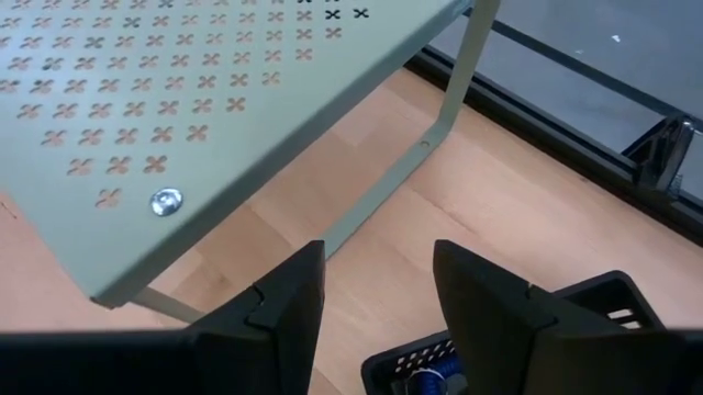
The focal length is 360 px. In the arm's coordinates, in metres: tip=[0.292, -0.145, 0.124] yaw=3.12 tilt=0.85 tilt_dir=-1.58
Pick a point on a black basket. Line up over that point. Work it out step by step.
Black basket: at (606, 294)
Where the gripper would land: (369, 324)
Offset right in the picture ≈ 0.134 m
Offset up in the picture ≈ 0.010 m
Picture right, in the arm's axes = (cos(yaw), sin(yaw)) = (cos(3.12), sin(3.12)) = (-1.000, 0.022)
Picture up, in the arm's axes = (-sin(yaw), cos(yaw)) = (-0.022, -1.000)
Move = offset right · picture right + offset up · picture up = 0.134 · (-1.000, 0.022) + 0.010 · (-0.022, -1.000) = (-0.134, -0.007) m
Target = tip + move = (0.292, -0.145) + (-0.134, -0.007) = (0.158, -0.152) m
Distance to move = √((-0.134)² + (-0.007)²) = 0.134 m
Already lined up (within 0.02 m)? 0.134 ≥ 0.02, so no
